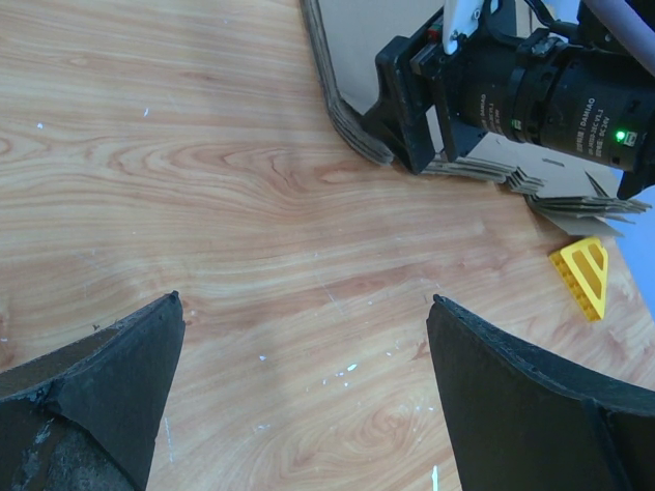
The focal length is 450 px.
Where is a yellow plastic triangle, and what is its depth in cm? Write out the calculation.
Pixel: (580, 259)
Opposite edges: (572, 245), (606, 300)
Size in pixels = sqrt((606 - 572)^2 + (300 - 245)^2) = 65 px
True size ≈ 8.2 cm
Depth = focal length * true size / size in pixels = 450 * 8.2 / 65 = 56.8 cm
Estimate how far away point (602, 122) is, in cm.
22.0
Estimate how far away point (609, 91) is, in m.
0.216
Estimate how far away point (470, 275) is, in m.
0.429
